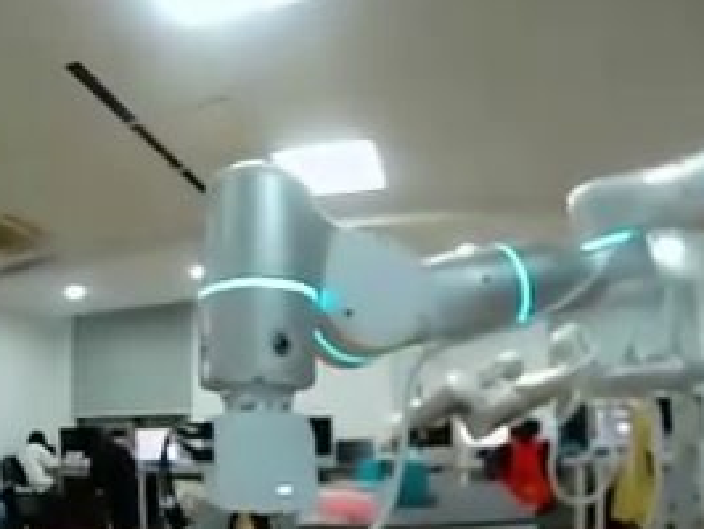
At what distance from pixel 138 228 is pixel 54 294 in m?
1.728

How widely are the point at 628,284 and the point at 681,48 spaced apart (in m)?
2.238

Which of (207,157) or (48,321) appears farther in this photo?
(48,321)

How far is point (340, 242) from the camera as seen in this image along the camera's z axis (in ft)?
1.596

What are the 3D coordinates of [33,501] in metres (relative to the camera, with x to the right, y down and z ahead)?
(-2.913, 1.967, 4.130)

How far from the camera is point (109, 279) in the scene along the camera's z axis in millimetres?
4887

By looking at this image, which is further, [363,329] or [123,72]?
[123,72]

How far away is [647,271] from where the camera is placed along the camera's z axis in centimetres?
63.7

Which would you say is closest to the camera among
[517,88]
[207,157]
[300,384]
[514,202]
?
[300,384]

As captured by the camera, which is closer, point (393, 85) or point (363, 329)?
point (363, 329)

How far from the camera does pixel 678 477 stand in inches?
70.87

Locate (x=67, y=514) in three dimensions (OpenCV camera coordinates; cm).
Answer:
(-282.8, 229.5, 457.5)

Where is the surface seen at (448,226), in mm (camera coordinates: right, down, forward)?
(727, -305, 4244)

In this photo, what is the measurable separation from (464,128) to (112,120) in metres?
1.892

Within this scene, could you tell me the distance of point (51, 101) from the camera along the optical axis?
8.140 ft

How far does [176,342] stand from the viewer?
549.7cm

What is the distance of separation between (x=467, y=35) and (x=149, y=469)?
471.9 centimetres

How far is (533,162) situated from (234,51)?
77.27 inches

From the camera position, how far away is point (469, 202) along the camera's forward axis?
13.030ft

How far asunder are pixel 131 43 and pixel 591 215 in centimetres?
219.2

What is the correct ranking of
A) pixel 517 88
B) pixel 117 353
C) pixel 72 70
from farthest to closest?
pixel 117 353 → pixel 517 88 → pixel 72 70

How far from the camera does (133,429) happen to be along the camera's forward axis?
526.0 cm

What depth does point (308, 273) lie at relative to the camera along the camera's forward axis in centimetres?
45.1
